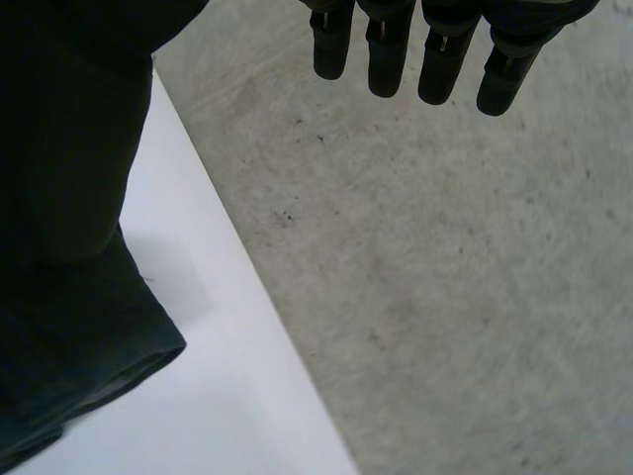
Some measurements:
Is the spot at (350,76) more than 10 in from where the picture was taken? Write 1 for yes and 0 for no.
1
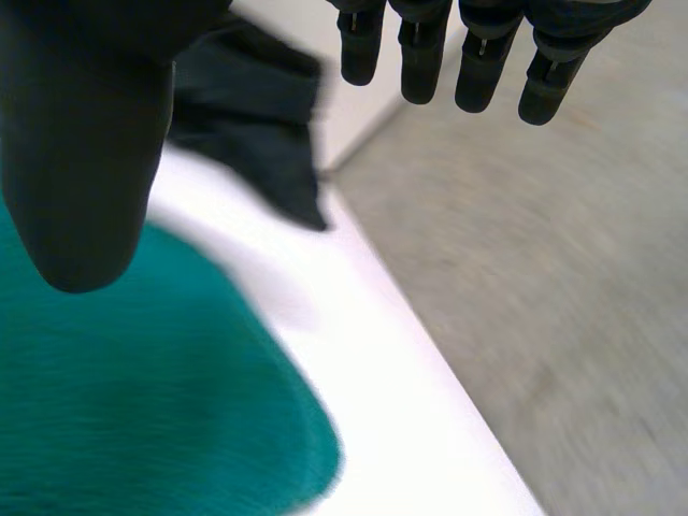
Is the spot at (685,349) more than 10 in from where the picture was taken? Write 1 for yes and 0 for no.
1
